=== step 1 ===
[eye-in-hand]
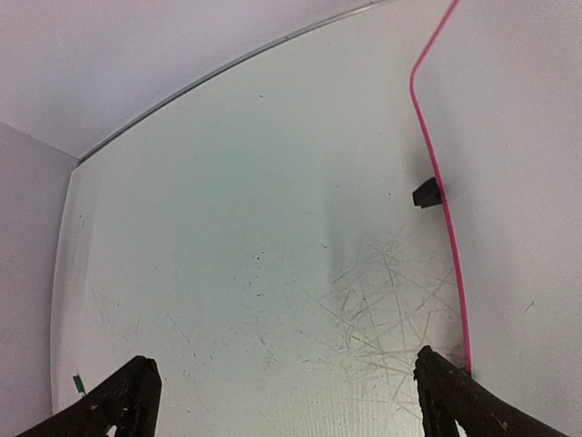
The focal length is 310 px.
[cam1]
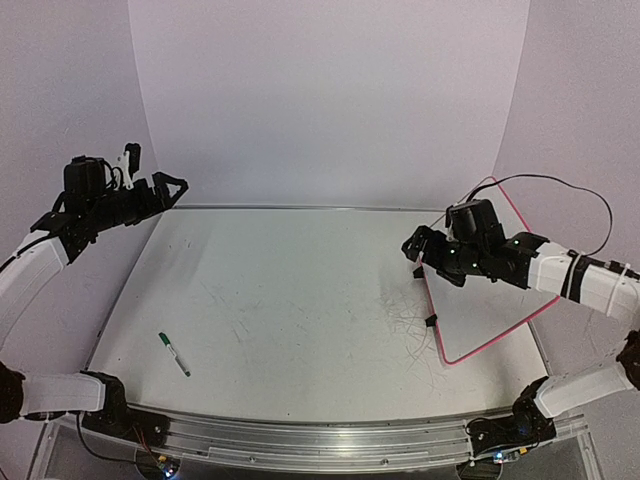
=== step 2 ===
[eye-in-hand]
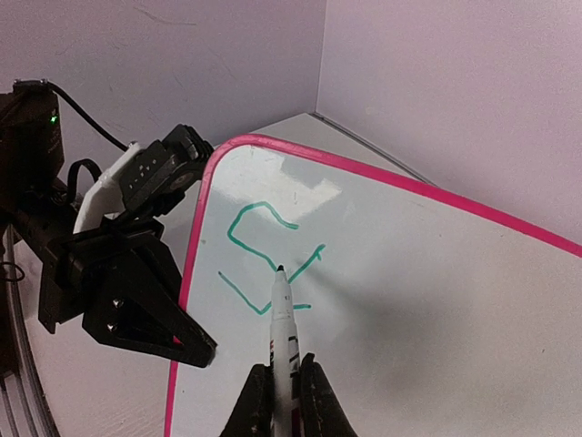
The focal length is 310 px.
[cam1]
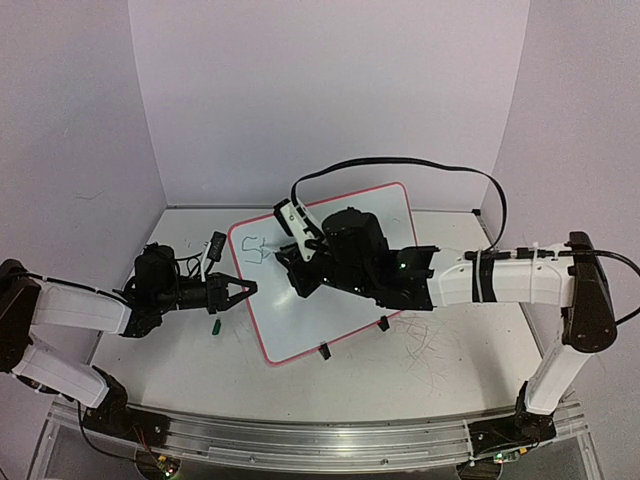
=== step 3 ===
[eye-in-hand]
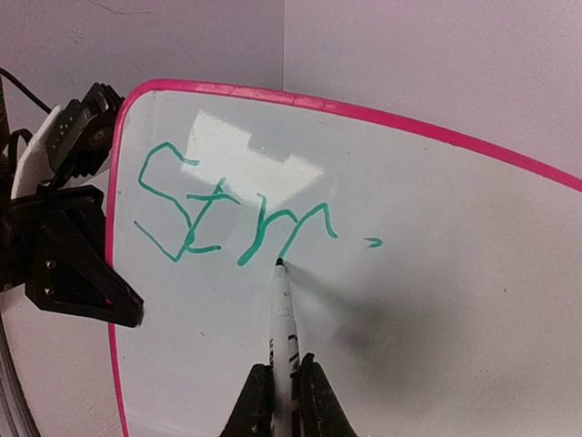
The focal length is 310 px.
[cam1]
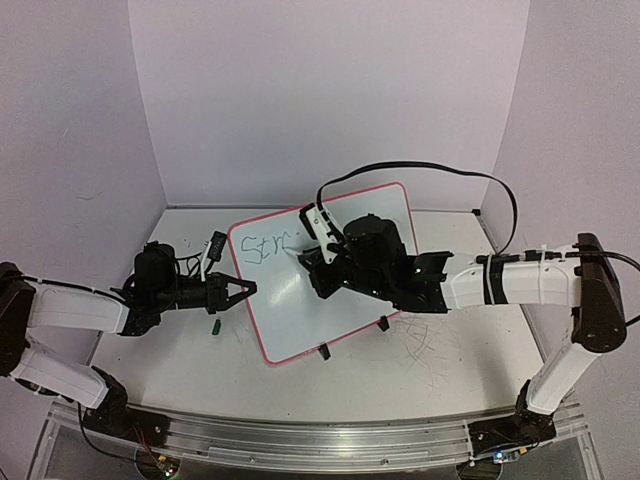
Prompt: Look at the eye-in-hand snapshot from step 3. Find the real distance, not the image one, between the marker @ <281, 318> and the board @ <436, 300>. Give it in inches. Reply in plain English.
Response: Somewhere around 2.7 in.

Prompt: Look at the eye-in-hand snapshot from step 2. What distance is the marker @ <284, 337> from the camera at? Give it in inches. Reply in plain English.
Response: I'd estimate 3.9 in.

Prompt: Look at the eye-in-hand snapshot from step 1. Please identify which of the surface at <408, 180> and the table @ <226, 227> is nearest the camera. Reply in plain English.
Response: The surface at <408, 180> is closer.

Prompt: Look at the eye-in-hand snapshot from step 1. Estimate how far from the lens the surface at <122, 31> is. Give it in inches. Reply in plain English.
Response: About 16.3 in from the camera.

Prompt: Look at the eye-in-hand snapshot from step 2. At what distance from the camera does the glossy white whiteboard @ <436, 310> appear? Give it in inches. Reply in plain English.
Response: Looks like 5.1 in.

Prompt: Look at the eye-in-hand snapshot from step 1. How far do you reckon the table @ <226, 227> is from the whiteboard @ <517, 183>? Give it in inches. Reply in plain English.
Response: 12.4 in or so.

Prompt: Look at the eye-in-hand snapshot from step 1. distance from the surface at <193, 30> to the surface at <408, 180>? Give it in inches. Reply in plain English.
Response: Roughly 16.3 in in a straight line.

